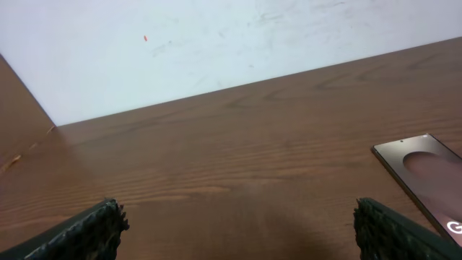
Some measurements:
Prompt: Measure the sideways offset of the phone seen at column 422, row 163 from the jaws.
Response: right: 22.8cm

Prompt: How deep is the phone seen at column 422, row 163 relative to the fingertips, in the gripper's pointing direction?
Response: 16.2cm

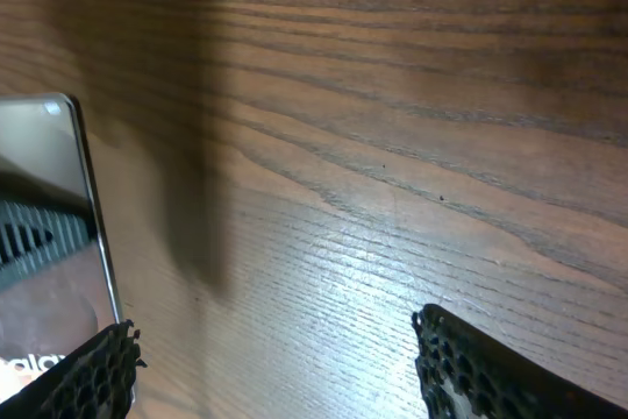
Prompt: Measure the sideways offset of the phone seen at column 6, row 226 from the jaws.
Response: left: 10.2cm

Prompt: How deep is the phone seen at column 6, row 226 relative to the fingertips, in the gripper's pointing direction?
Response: 6.1cm

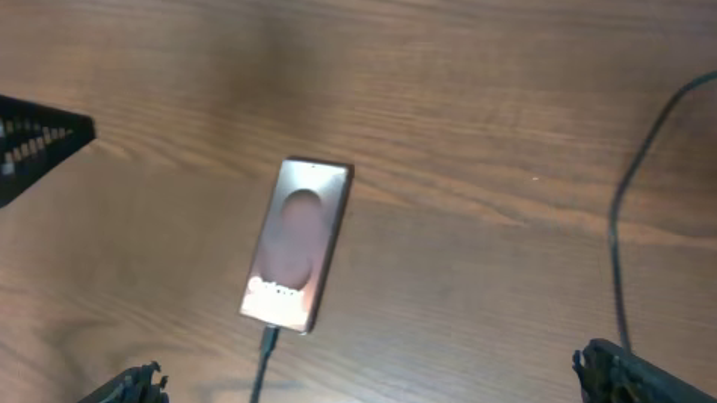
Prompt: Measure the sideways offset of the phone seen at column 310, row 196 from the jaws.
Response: left: 4.2cm

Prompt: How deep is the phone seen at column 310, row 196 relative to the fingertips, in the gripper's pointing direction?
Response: 37.0cm

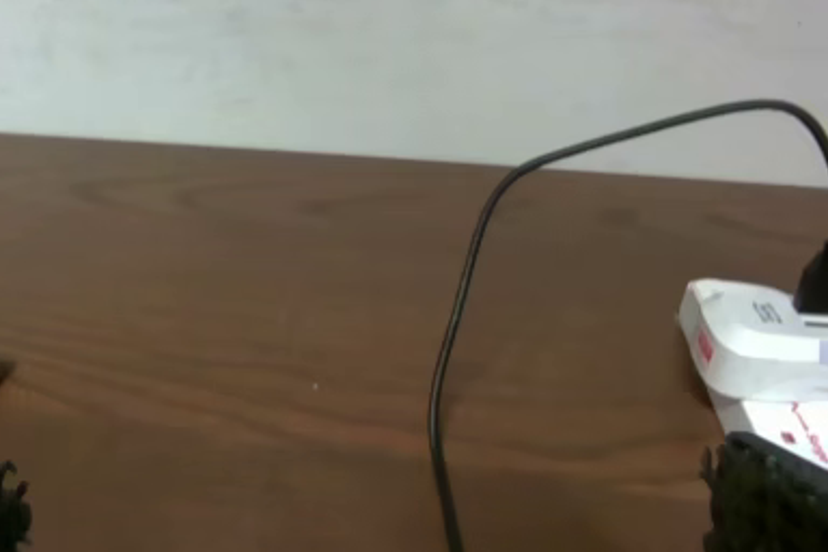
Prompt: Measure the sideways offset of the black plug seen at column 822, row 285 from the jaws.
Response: right: 21.5cm

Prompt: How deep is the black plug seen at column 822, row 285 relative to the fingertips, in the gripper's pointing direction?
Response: 20.7cm

